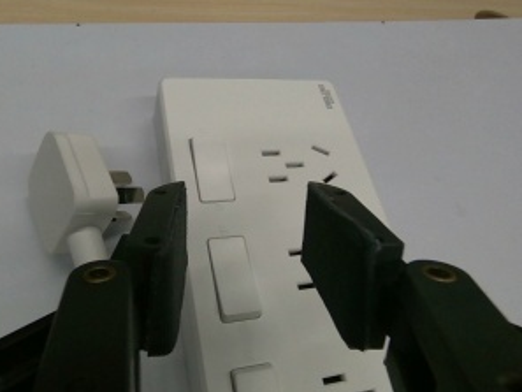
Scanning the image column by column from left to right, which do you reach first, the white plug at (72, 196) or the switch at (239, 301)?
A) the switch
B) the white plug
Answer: B
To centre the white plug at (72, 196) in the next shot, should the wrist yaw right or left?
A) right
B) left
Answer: B
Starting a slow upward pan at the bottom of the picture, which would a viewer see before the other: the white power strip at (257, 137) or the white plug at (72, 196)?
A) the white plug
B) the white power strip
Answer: A
